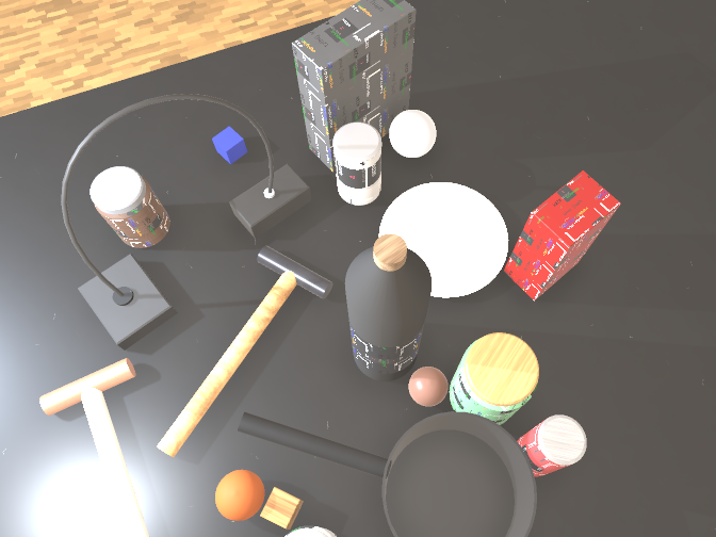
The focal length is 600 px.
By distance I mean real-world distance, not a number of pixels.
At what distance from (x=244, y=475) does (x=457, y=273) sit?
38.9 centimetres

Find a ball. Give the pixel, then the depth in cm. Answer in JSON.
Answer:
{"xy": [412, 133], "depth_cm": 88.5}

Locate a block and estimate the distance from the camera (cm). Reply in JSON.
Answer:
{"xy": [229, 145], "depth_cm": 92.2}

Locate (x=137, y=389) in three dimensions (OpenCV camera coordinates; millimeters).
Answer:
(-286, 158, 807)

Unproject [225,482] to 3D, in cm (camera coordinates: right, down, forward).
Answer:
(-15.3, 24.7, 70.8)

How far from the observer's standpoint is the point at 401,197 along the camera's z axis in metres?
0.90

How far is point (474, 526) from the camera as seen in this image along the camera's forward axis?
2.362 ft

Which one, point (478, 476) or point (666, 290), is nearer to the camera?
point (478, 476)

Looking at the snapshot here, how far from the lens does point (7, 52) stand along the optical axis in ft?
6.30

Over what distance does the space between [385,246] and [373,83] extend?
1.241ft

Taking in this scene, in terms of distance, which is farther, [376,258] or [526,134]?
[526,134]

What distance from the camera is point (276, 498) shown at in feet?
2.34

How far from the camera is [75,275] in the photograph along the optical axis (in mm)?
877

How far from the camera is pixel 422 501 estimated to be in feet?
2.41

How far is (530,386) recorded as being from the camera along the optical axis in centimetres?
65.0

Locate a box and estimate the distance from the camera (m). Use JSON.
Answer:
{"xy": [355, 70], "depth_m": 0.781}

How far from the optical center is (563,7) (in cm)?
107.1

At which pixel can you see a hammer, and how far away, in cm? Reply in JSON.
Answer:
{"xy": [244, 342], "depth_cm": 80.3}

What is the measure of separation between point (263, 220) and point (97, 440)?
0.35 metres

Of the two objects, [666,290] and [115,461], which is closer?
[115,461]

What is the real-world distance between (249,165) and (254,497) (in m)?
0.49
